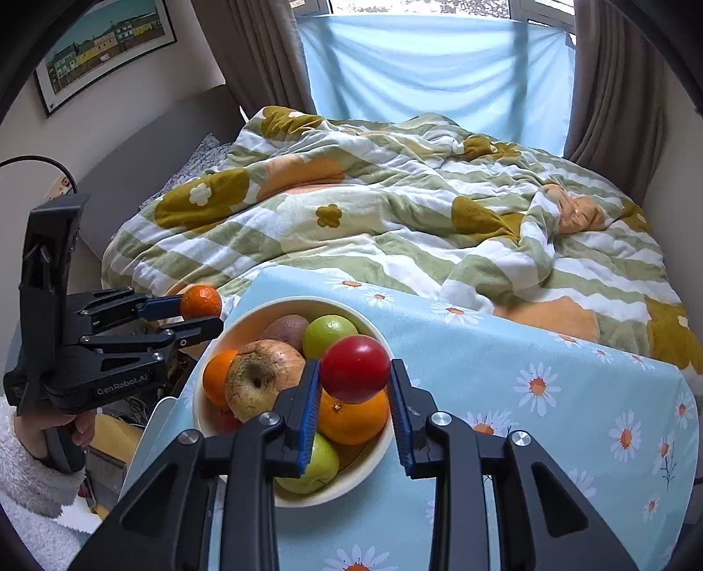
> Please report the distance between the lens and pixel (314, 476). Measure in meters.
It's 0.163 meters away.
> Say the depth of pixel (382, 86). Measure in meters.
Pixel (382, 86) sits about 1.018 meters away.
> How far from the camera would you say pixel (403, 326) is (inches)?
Depth: 10.8 inches.
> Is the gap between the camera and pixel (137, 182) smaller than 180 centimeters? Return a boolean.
true
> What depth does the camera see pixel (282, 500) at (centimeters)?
I'd estimate 16.3 centimeters.
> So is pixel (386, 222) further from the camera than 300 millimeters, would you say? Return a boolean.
true
